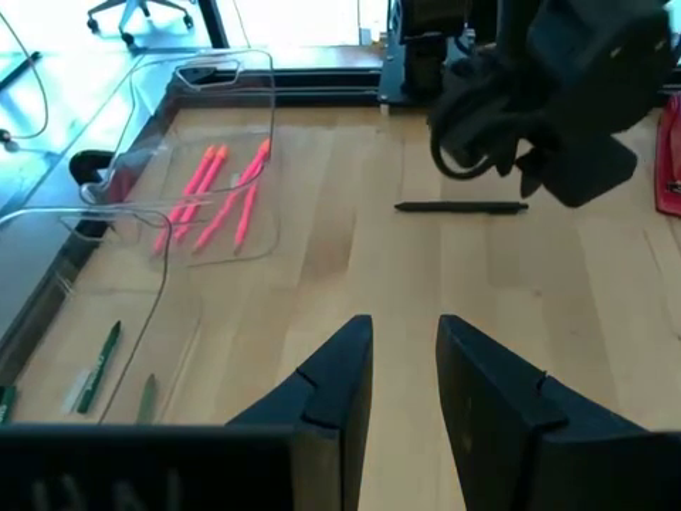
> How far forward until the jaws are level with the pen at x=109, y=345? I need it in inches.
Roughly 10.9 inches
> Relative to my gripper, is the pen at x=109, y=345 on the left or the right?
Left
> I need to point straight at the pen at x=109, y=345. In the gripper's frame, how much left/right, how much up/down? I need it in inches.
Left 9.8 inches, down 6.5 inches
